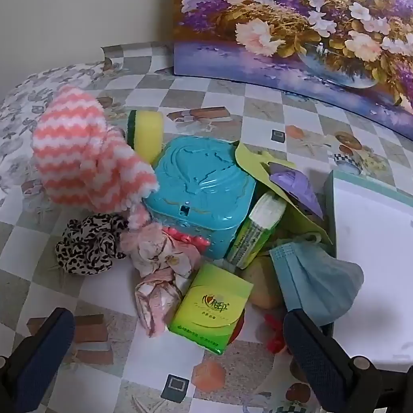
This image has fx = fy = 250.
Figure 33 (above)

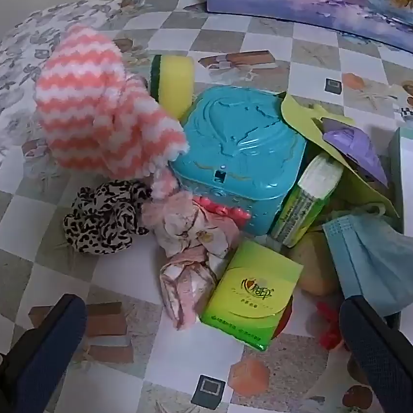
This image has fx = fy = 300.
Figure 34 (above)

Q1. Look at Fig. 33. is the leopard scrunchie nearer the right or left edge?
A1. Left.

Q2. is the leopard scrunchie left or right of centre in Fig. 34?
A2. Left.

